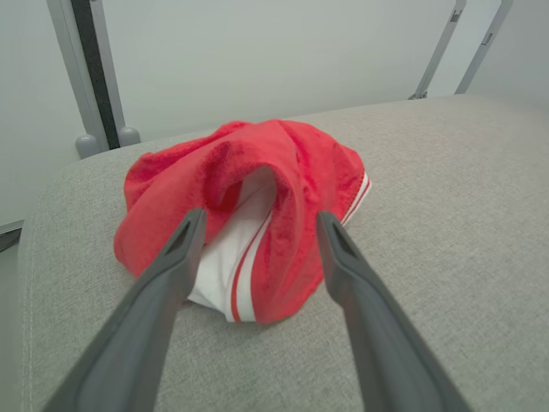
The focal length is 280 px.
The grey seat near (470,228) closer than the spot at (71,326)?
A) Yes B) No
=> B) No
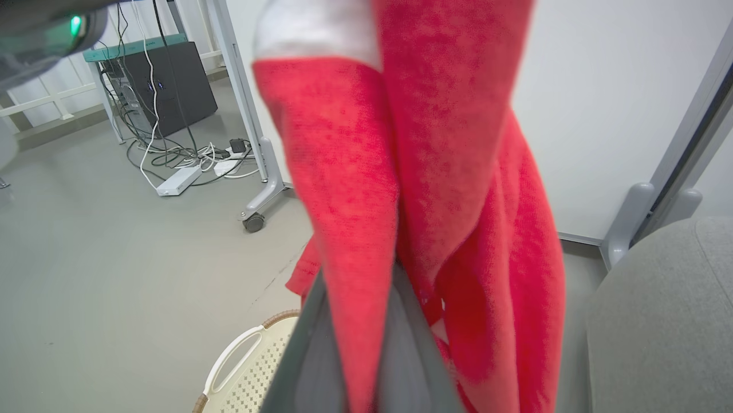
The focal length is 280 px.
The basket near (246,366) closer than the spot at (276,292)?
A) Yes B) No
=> A) Yes
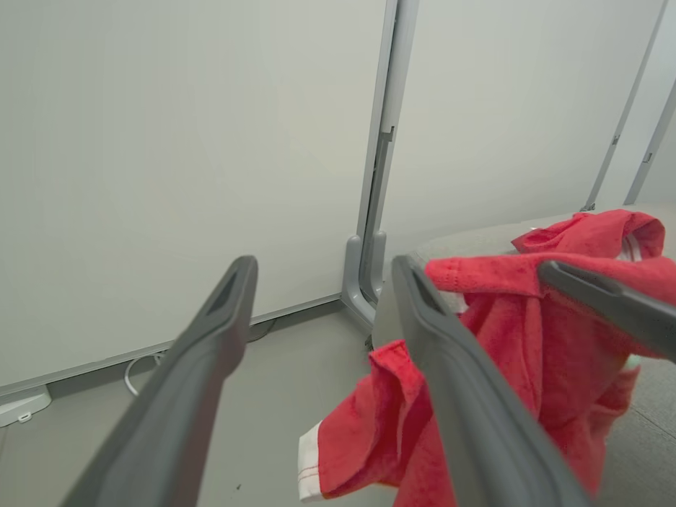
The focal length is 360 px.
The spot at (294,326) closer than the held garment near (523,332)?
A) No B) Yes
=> A) No
